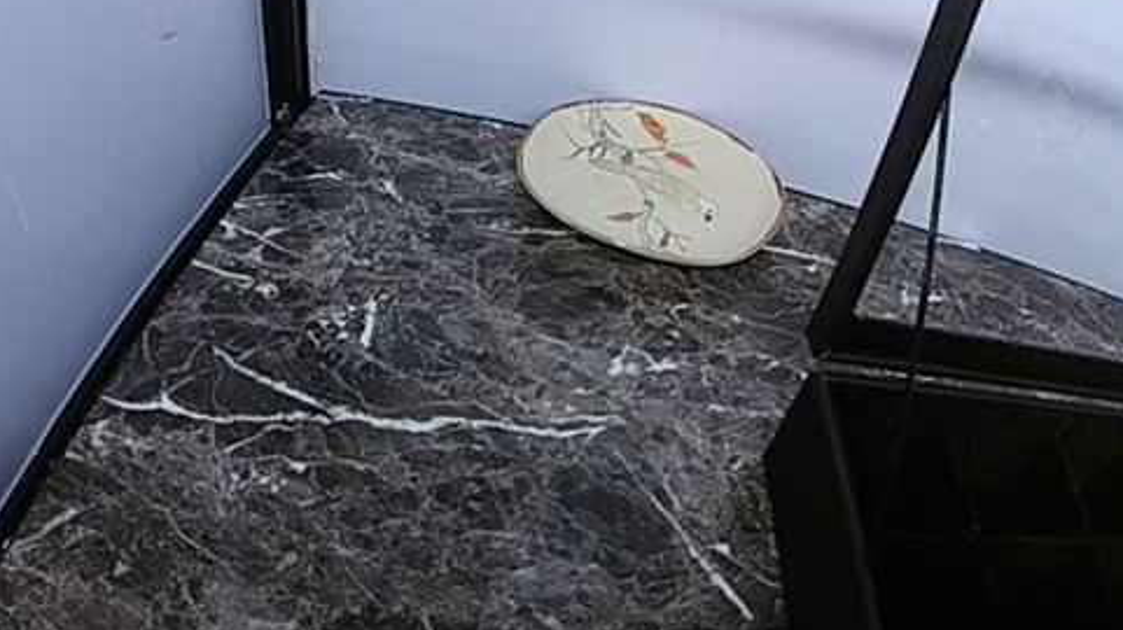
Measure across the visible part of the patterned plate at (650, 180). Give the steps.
True span: about 19.4 cm
Edges: (526, 138), (778, 222)
Span in pixels = sqrt((778 - 526)^2 + (222 - 138)^2) = 266 px
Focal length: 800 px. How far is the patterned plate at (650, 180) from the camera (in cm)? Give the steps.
Depth = focal length * true span / span in pixels = 800 * 19.4 / 266 = 58.3 cm
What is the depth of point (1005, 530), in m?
0.370
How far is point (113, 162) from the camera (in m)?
0.454
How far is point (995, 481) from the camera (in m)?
0.390
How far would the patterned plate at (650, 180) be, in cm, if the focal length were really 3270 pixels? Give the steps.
Depth = focal length * true span / span in pixels = 3270 * 19.4 / 266 = 238.5 cm
